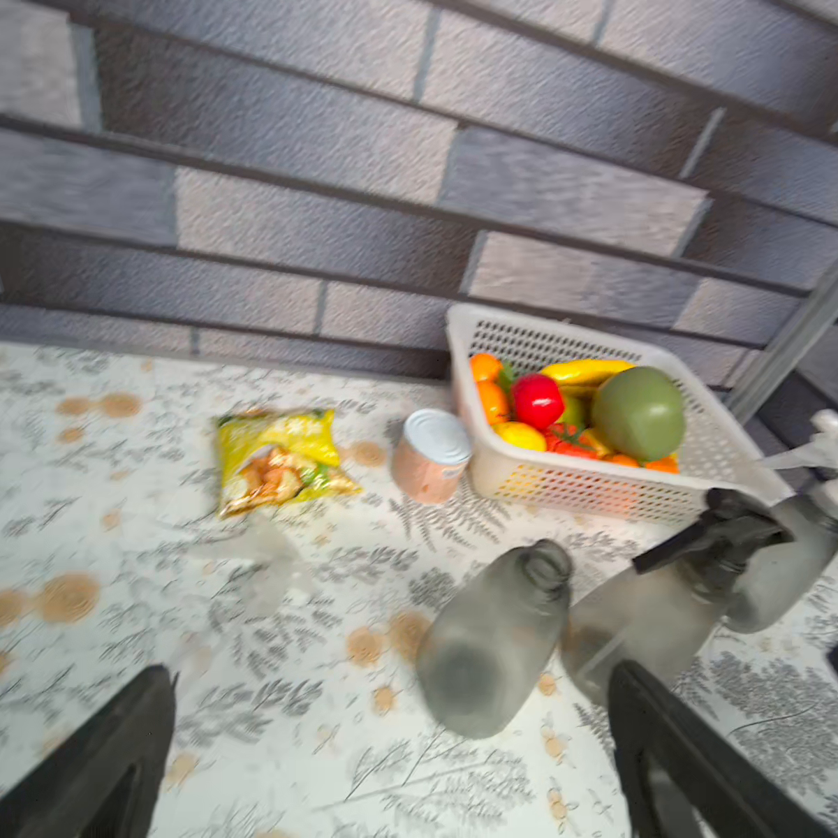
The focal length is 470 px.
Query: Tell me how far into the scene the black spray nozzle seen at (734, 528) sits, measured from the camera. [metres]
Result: 0.273 metres
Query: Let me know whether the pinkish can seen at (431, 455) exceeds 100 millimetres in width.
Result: no
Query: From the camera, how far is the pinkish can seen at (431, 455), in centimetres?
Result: 46.2 centimetres
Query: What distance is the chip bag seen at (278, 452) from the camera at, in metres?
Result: 0.434 metres
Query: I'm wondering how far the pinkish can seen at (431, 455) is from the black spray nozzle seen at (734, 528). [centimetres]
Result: 24.7 centimetres
